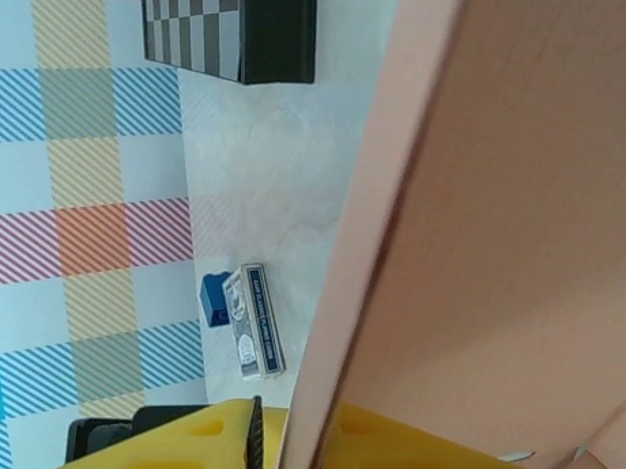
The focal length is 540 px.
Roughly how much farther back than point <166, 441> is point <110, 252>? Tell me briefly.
Looks like 61.4 cm.

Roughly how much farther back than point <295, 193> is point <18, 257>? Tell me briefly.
Looks like 27.8 cm.

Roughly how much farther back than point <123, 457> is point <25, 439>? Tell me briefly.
Looks like 59.5 cm.

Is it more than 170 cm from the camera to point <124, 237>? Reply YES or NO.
NO

